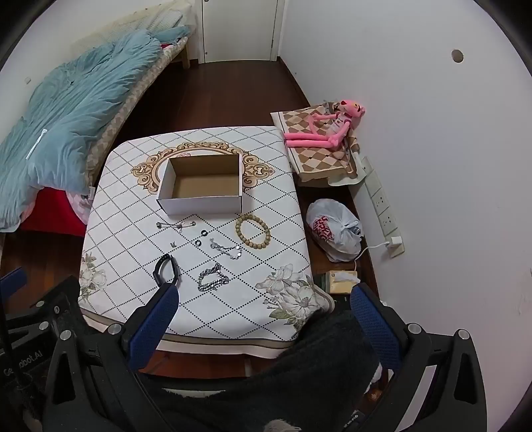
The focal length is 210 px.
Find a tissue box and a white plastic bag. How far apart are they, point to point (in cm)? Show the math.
Tissue box: pixel (342, 281), depth ≈ 76.0 cm
White plastic bag: pixel (334, 229), depth ≈ 76.0 cm
Difference across the image ≈ 21.2 cm
Depth difference = 76.0 - 76.0 = 0.0 cm
Total distance = √(difference across the image² + depth difference²) = √(21.2² + 0.0²) = 21.2 cm
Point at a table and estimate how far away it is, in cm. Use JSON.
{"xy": [126, 226], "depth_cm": 42.2}
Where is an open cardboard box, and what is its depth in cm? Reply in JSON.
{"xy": [203, 203], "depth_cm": 41.0}
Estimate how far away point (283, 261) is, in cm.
42.0
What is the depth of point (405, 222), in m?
0.60
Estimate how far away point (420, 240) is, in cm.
52.9
